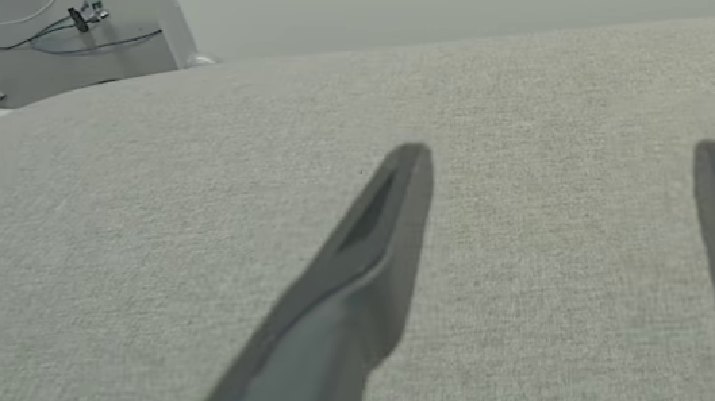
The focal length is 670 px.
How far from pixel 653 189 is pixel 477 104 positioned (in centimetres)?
11.3

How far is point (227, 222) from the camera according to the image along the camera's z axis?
1.026ft

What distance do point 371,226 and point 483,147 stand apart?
22.2cm

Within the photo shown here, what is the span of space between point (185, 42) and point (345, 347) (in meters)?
0.729

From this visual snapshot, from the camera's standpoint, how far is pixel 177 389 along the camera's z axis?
0.252 m

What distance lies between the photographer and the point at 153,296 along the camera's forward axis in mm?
290

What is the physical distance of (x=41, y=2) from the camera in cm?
182.8

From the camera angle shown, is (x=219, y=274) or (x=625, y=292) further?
(x=219, y=274)

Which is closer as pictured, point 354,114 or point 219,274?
point 219,274

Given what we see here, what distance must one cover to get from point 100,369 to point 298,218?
0.289 feet

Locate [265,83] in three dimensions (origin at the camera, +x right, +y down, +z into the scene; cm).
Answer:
(-5.4, -7.3, 42.3)

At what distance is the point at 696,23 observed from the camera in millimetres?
376

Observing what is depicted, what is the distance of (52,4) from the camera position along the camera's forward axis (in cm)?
179.4

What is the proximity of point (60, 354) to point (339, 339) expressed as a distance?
23.3 centimetres

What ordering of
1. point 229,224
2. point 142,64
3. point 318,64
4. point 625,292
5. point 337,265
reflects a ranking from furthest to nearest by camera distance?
point 142,64
point 318,64
point 229,224
point 625,292
point 337,265

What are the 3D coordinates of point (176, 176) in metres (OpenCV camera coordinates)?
(-0.085, -0.013, 0.355)

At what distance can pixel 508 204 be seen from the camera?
272 millimetres

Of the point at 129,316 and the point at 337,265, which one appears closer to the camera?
the point at 337,265

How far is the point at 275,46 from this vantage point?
28.77 inches

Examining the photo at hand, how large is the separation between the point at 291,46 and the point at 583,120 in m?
0.476

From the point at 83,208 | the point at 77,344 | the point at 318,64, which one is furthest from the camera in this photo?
the point at 318,64

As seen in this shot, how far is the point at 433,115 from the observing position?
0.340 meters

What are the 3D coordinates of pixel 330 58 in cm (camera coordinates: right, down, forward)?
(-1.7, -9.3, 44.0)
